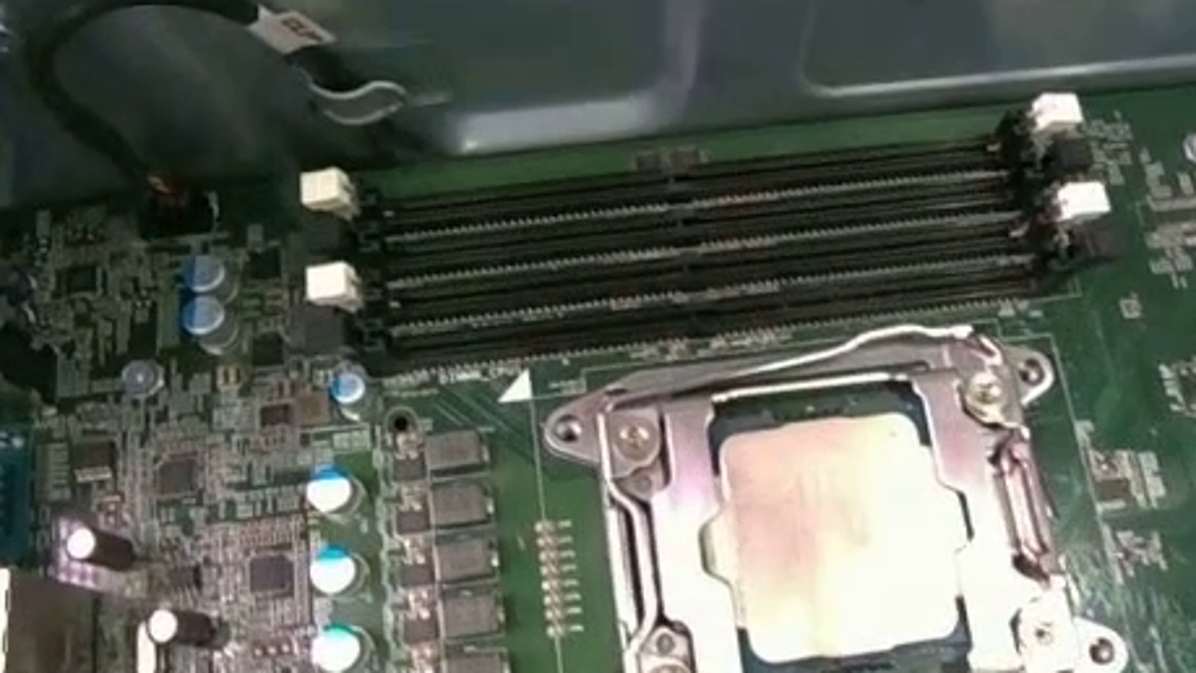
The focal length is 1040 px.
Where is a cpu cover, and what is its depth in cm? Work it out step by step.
Position in the image: (657, 536)
Edges: (613, 585), (1049, 507)
Size in the image = sqrt((1049 - 613)**2 + (585 - 507)**2) = 443 px
True size ~ 8.4 cm
Distance = focal length * true size / size in the image = 1040 * 8.4 / 443 = 19.7 cm
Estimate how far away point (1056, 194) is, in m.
0.205
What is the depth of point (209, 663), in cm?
18.6
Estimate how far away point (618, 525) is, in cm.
19.4
